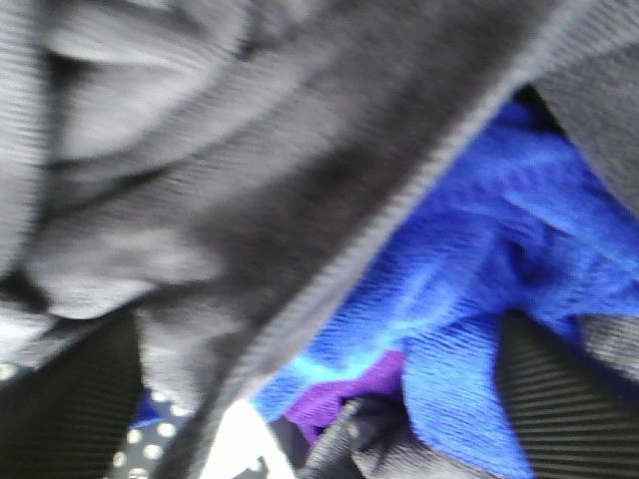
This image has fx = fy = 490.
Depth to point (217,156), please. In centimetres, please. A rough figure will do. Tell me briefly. Maybe 11 cm.
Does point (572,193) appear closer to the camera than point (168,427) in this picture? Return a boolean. true
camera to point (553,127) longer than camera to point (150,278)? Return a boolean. false
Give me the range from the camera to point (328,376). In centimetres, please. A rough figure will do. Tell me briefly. Around 15 cm.
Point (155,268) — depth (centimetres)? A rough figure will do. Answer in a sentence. It's about 13 cm away.
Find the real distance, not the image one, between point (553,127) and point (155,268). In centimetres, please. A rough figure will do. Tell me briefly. roughly 10 cm
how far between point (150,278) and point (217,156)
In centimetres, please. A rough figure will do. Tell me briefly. ~4 cm
